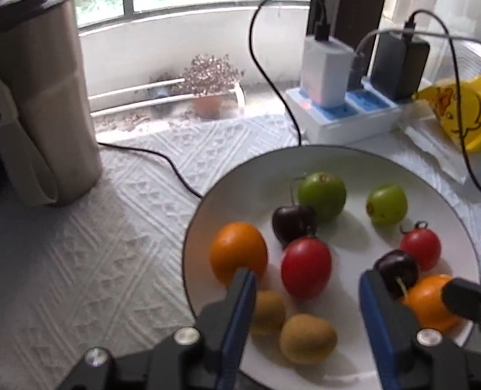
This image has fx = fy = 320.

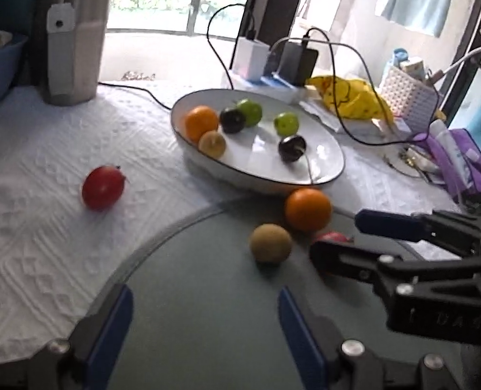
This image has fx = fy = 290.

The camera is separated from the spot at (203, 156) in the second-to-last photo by 0.27 m.
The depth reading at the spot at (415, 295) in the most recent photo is 0.10 m.
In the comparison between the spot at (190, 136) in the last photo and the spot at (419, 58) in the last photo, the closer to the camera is the spot at (190, 136) in the last photo.
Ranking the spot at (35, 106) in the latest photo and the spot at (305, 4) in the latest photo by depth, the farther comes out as the spot at (305, 4) in the latest photo.
